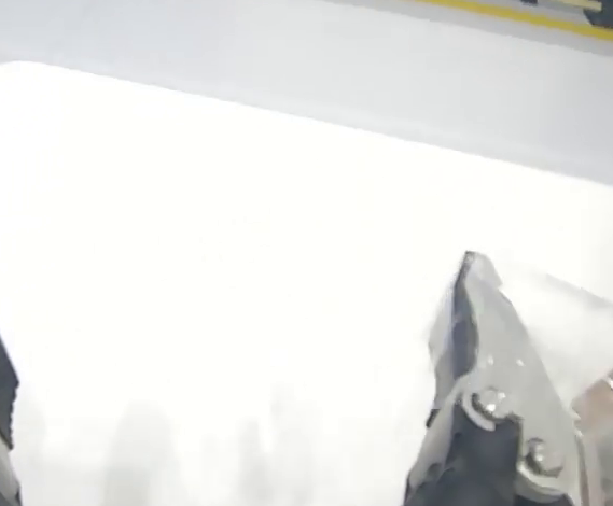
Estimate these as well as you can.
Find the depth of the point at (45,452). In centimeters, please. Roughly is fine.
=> approximately 19cm
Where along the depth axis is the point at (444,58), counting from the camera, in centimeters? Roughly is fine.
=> approximately 172cm
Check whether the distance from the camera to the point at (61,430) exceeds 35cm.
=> no
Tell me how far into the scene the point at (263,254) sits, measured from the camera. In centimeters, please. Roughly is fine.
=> approximately 27cm
